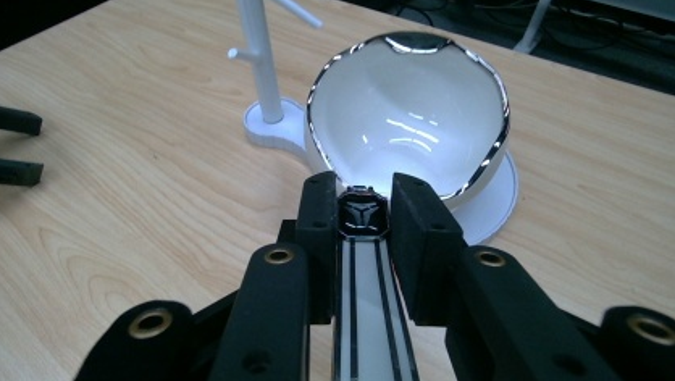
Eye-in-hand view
**How distant is the small black-and-silver clasp at pixel x=362, y=215 from the bowl at pixel x=409, y=110?
[A] 15.6 inches [B] 7.8 inches [C] 3.9 inches**
[B] 7.8 inches

**depth from camera for the small black-and-silver clasp at pixel x=362, y=215
[A] 4.5 inches [B] 10.5 inches [C] 6.9 inches**
[A] 4.5 inches

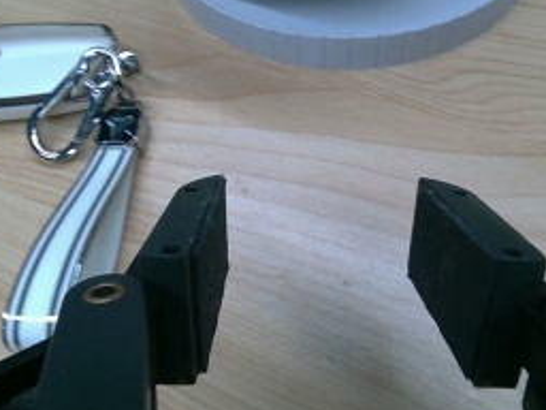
**How distant is the spot at x=169, y=54 from the small white key fob at pixel x=20, y=69?
[A] 1.1 inches [B] 2.2 inches**
[B] 2.2 inches

**depth from camera for the spot at x=395, y=408
[A] 4.8 inches [B] 3.1 inches**
[A] 4.8 inches

